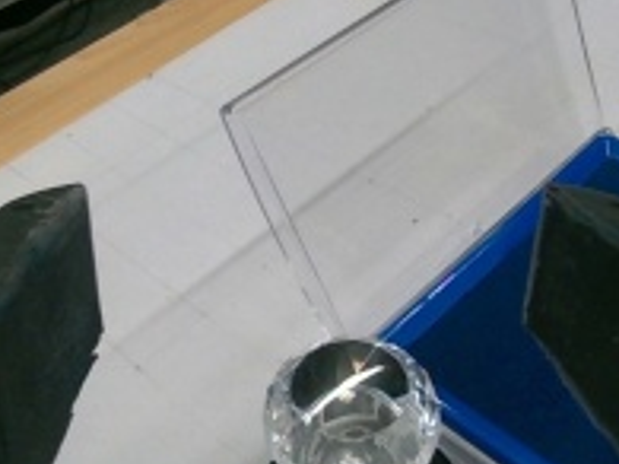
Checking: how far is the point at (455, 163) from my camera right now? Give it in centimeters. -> about 24.6 centimeters
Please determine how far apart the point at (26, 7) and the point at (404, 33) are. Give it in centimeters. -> about 179.2 centimeters
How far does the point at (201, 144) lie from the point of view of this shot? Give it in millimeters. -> about 322 millimeters
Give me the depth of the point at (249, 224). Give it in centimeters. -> about 28.0 centimeters
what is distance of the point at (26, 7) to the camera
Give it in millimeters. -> about 1755 millimeters
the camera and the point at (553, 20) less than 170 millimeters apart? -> no
